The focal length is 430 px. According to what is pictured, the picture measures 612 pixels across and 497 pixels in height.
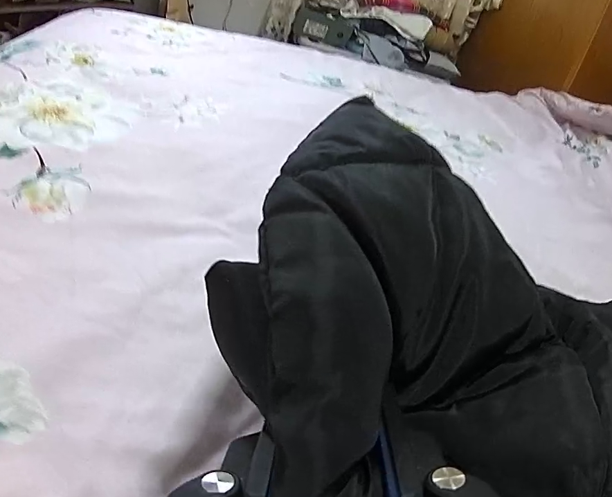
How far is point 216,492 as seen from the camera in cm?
7.0

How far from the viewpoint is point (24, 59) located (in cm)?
52.3

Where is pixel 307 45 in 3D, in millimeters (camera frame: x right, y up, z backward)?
(-1, 800, -1542)

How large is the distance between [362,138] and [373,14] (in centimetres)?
169.0

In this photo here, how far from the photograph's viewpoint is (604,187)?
958mm

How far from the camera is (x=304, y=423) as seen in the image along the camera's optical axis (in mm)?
94

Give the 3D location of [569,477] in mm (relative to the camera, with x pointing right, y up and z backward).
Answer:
(90, -77, -110)

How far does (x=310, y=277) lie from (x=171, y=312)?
0.226 metres

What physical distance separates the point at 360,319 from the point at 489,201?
60.3 cm

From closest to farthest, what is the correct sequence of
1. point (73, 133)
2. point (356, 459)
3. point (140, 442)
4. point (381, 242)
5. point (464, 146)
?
point (356, 459) < point (381, 242) < point (140, 442) < point (73, 133) < point (464, 146)

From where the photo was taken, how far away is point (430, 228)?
0.426ft

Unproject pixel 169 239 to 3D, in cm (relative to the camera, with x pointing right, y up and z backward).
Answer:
(-12.1, 0.9, -36.5)

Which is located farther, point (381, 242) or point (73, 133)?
point (73, 133)

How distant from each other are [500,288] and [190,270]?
0.896 feet

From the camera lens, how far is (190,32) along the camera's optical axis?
3.105 feet

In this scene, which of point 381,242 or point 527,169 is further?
point 527,169

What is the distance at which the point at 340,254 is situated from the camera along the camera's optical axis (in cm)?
11.6

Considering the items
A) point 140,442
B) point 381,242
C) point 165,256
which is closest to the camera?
point 381,242

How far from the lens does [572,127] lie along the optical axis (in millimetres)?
1173

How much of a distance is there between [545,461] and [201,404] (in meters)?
0.213

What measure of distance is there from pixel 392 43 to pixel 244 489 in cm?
176.2

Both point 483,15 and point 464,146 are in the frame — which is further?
point 483,15

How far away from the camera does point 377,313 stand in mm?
109
